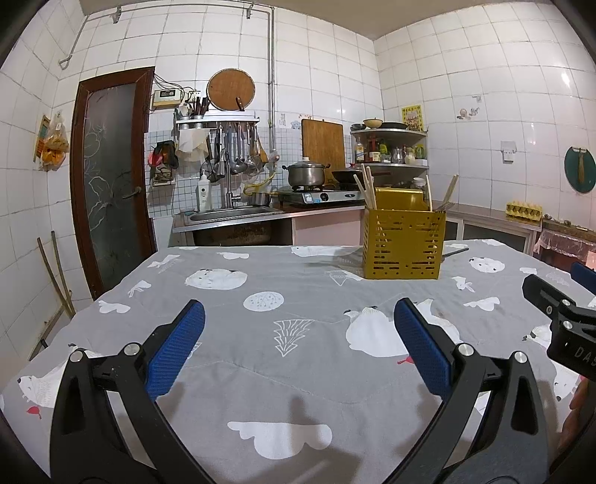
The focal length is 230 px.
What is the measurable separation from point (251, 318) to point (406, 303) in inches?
9.53

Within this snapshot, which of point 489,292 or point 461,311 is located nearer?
point 461,311

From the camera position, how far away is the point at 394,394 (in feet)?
0.52

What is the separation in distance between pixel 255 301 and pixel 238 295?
0.119 feet

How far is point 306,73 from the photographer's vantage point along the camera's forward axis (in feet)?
5.48

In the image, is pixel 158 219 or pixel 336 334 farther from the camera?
pixel 158 219

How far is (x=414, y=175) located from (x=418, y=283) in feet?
6.54

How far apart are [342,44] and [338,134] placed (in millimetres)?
1136

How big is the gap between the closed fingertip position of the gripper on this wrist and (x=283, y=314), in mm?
189

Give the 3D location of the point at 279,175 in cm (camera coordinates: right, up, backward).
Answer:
(-14.4, 47.5, -173.4)

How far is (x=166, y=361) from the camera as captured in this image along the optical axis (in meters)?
0.07

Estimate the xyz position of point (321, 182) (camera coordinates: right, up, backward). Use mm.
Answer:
(153, 357, -1480)

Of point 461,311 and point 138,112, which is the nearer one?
point 461,311

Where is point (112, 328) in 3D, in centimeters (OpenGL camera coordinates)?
(-26.0, -12.7, -22.5)

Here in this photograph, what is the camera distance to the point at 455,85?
4.447 feet

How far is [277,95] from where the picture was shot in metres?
1.59

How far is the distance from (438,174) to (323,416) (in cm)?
220.7

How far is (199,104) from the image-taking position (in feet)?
4.18

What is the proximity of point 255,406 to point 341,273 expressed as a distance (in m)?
0.31

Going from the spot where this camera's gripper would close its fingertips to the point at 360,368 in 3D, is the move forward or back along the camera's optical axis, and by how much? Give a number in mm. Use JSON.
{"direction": "forward", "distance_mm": 69}

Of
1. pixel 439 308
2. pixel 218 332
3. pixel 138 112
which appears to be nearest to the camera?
pixel 218 332

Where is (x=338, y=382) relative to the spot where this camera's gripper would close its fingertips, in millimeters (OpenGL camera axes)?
(38, -102, -52)

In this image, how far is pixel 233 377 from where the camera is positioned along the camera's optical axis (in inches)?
7.43

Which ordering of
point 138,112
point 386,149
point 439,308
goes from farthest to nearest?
point 386,149
point 138,112
point 439,308

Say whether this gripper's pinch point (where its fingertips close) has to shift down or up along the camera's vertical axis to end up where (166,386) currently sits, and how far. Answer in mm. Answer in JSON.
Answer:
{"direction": "down", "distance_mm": 21}

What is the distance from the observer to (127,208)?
1271 mm

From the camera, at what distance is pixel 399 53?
1.72 m
